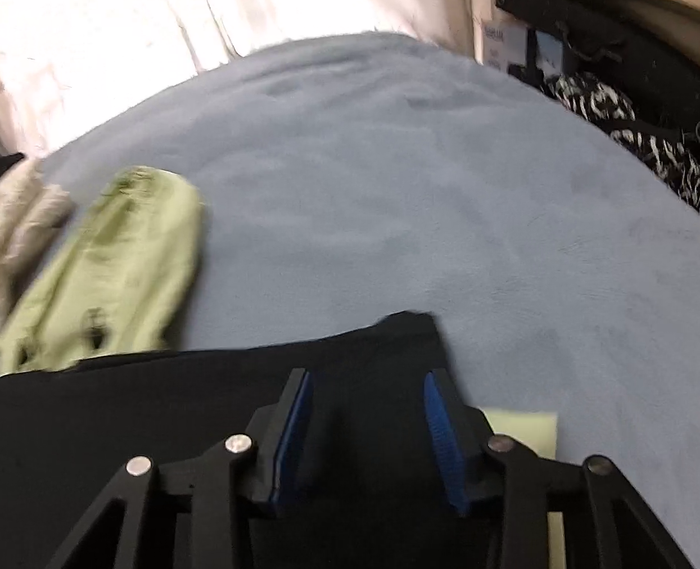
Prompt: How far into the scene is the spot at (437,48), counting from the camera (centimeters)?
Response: 60.2 cm

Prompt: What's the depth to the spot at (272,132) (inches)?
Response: 15.5 in

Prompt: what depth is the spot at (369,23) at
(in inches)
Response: 35.4 in

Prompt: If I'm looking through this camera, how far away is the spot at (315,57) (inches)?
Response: 24.8 in

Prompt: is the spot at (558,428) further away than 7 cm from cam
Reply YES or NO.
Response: YES

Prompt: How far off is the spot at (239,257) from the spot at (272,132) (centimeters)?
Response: 22.2 cm

